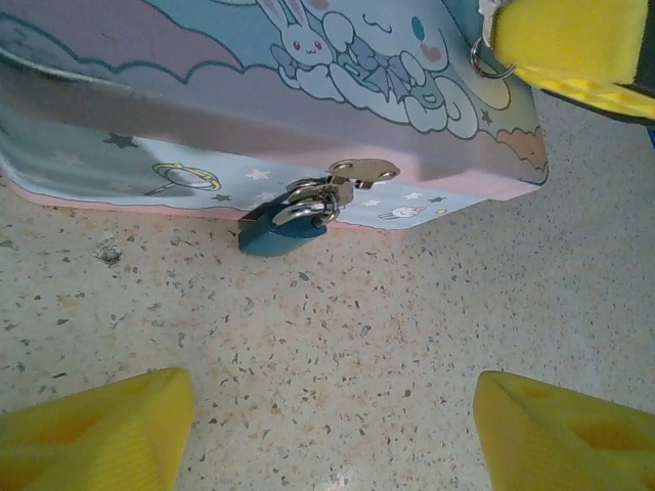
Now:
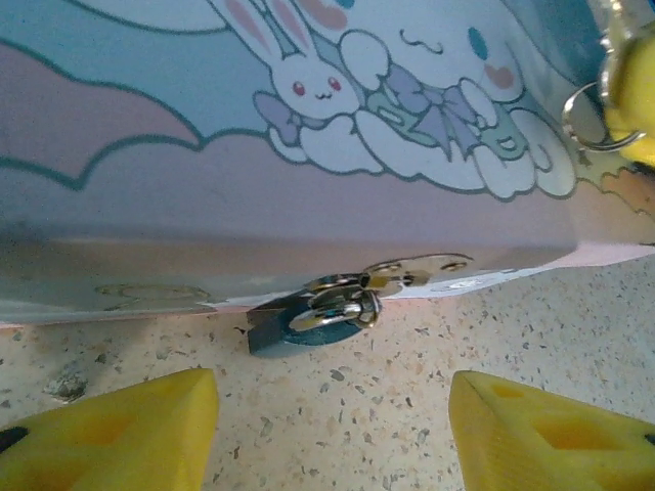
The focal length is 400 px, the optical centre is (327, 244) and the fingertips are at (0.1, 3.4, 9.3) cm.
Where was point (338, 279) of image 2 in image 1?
[310, 181]
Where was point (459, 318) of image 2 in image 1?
[401, 249]
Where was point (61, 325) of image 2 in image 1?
[104, 211]
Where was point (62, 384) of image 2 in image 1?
[104, 252]
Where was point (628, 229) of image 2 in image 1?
[513, 169]
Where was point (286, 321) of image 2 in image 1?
[269, 218]
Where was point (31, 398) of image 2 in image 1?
[83, 258]
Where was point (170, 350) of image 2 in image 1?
[180, 240]
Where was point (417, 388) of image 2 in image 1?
[364, 295]
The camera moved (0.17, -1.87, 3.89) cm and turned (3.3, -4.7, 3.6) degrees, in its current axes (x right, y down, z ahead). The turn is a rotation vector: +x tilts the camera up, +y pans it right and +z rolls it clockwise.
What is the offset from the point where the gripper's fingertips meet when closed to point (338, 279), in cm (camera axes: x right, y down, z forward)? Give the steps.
Match in image 1: (310, 181)
Lens distortion: small
Corrected for the turn = (310, 181) rotated by (-3.3, 4.7, -3.6) degrees = (340, 205)
Shift in y = 205 - 279 = -74 px
Pixels from centre = 205 - 244 = -39 px
Depth = (focal length · move down - pixels from centre · move ahead) / shift = (400 · (-1.87) - (-39) · 3.89) / (-74) = (-748 - (-151.71)) / (-74) = -596.29 / (-74) = 8.1 cm
Right of the camera = (x - centre x) · depth / focal length = (338 - 327) · 8.1 / 400 = 0.2 cm
Down from the camera = (y - centre y) · depth / focal length = (279 - 244) · 8.1 / 400 = 0.7 cm
From the fingertips = (right, down, depth) - fingertips = (0.2, 0.7, 8.1) - (0.1, 3.4, 9.3) = (0.1, -2.7, -1.2) cm
Is that point where the fingertips would close? no
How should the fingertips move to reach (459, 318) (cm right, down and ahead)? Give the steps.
Match in image 1: (401, 249)
Lens distortion: small
Corrected for the turn = (401, 249) rotated by (-3.3, 4.7, -3.6) degrees = (437, 267)
Shift in y = 267 - 318 = -51 px
Pixels from centre = 267 - 244 = 23 px
Depth = (focal length · move down - pixels from centre · move ahead) / shift = (400 · (-1.87) - 23 · 3.89) / (-51) = (-748 - 89.47) / (-51) = -837.47 / (-51) = 16.4 cm
Right of the camera = (x - centre x) · depth / focal length = (459 - 327) · 16.4 / 400 = 5.4 cm
Down from the camera = (y - centre y) · depth / focal length = (318 - 244) · 16.4 / 400 = 3.0 cm
From the fingertips = (right, down, depth) - fingertips = (5.4, 3.0, 16.4) - (0.1, 3.4, 9.3) = (5.3, -0.4, 7.1) cm
Is that point where the fingertips would close? no
